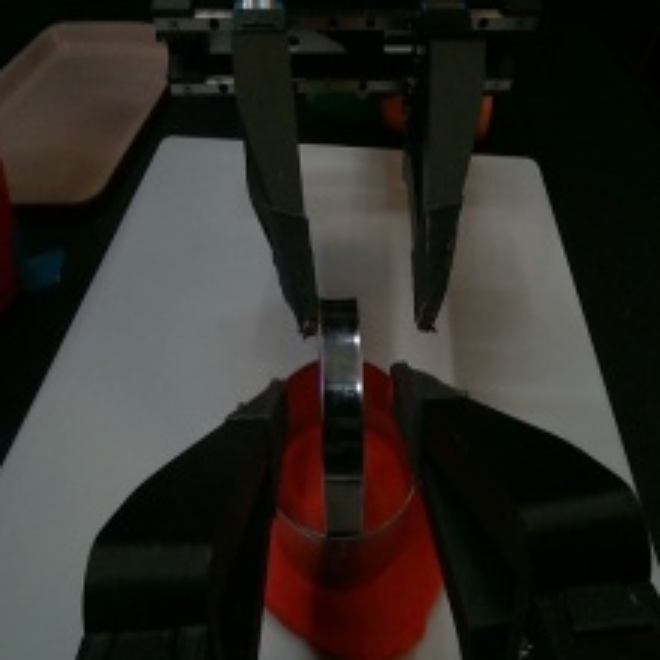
Q: From where this photo was taken, how far away is the point at 385,550? (Unit: centimeters) A rough figure will do.
A: 15
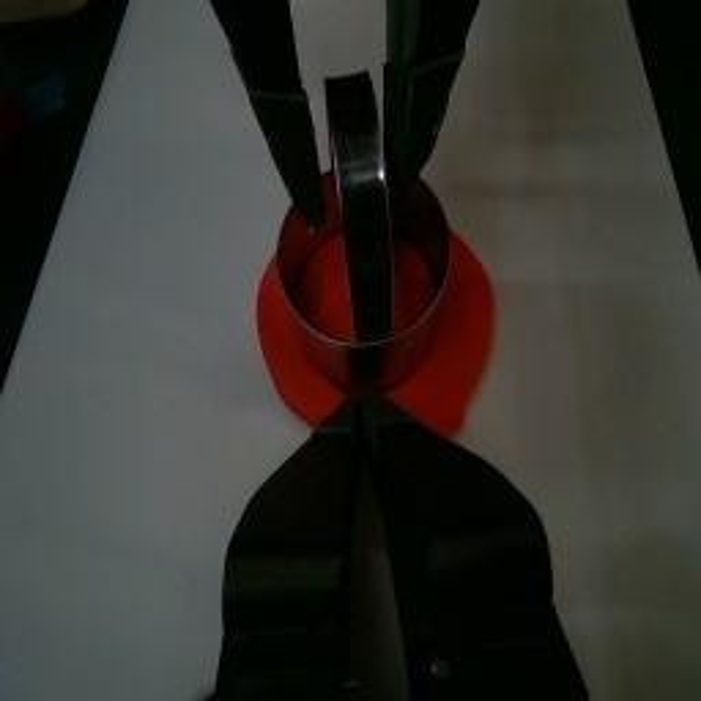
Q: From where this photo was taken, how far away is the white cutting board @ 165,332? (Unit: centimeters) A rough figure will do.
A: 17
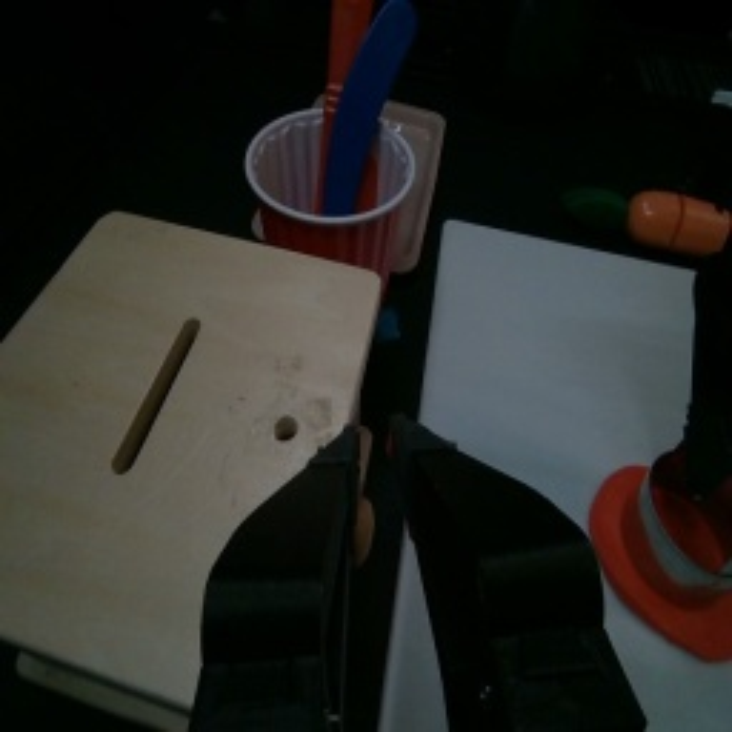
Q: From where this photo was taken, how far away is the wooden box @ 258,315? (Unit: centimeters) A rough figure will do.
A: 19
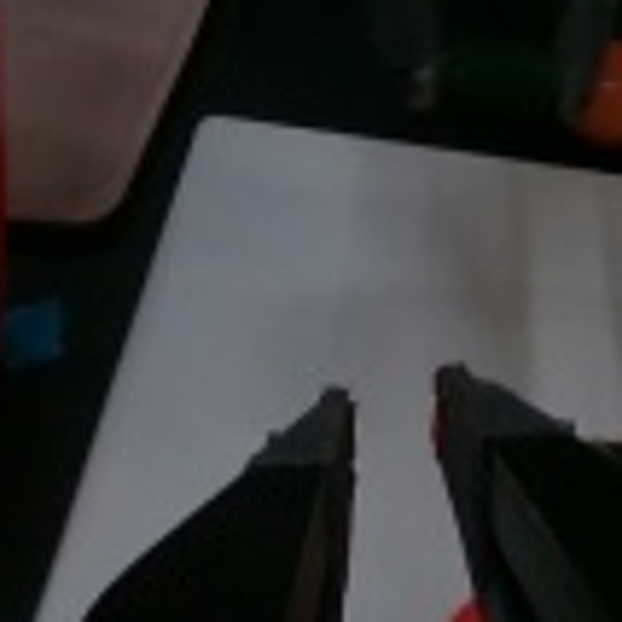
Q: From where this photo was taken, how far away is the point at 537,270? (Unit: centimeters) A rough figure will do.
A: 34
